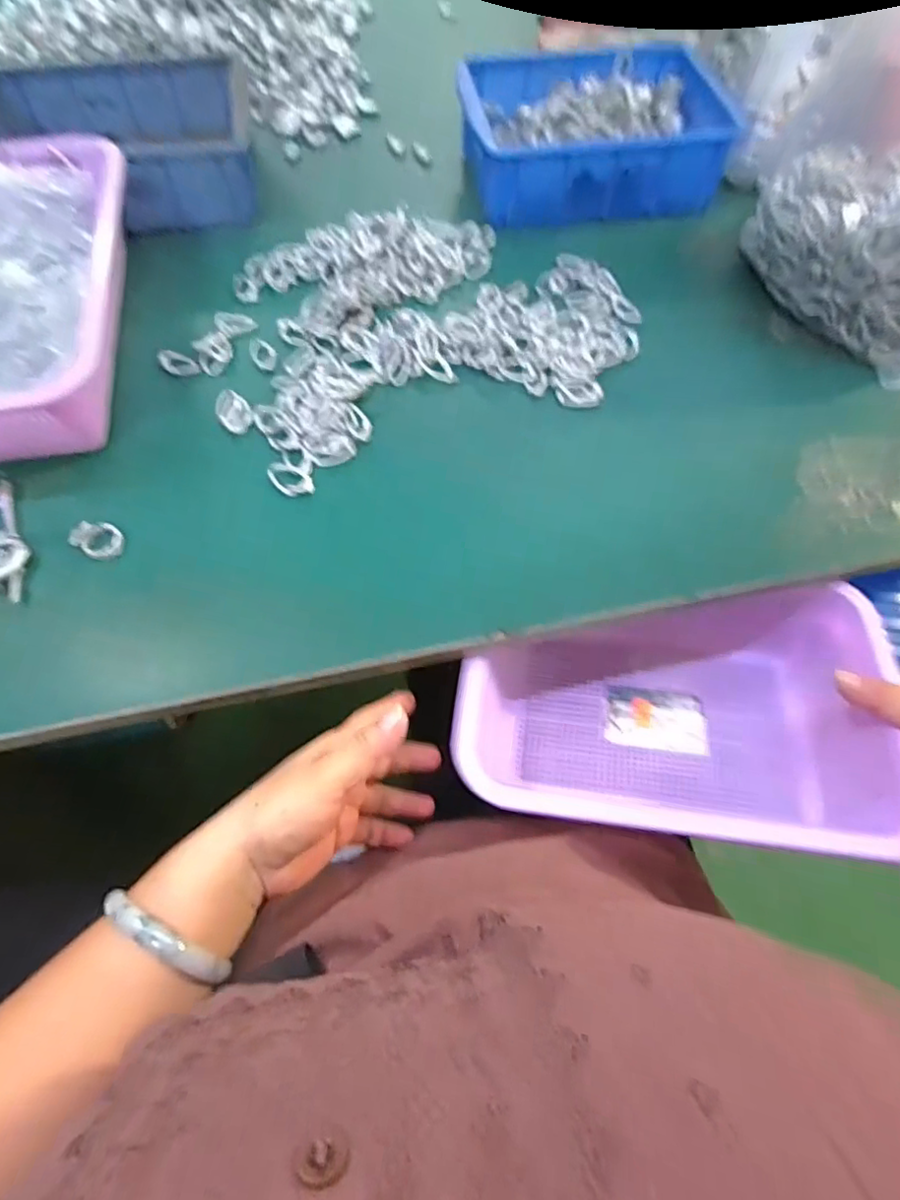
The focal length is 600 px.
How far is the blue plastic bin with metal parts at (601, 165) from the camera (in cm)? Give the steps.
Opposite edges: (462, 147), (745, 123)
True size: about 27.6 cm
Apparent size = sqrt((745 - 462)^2 + (147 - 123)^2) = 284 px
Depth = focal length * true size / apparent size = 600 * 27.6 / 284 = 58.3 cm
